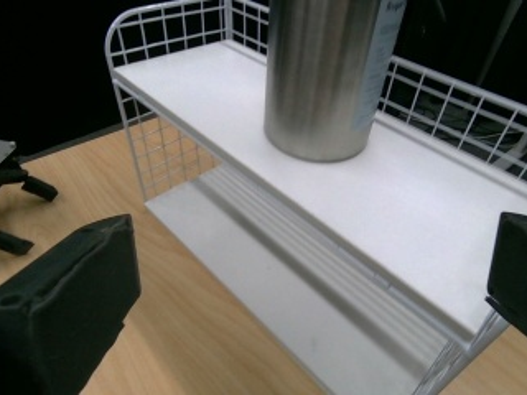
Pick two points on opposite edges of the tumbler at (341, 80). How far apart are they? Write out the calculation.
Actual size ≈ 8.0 cm
Endpoints: (267, 77), (383, 82)
Size in pixels = √((383 - 267)² + (82 - 77)²) = 116 px
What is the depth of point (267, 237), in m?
0.461
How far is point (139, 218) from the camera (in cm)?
49.2
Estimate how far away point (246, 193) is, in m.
0.519
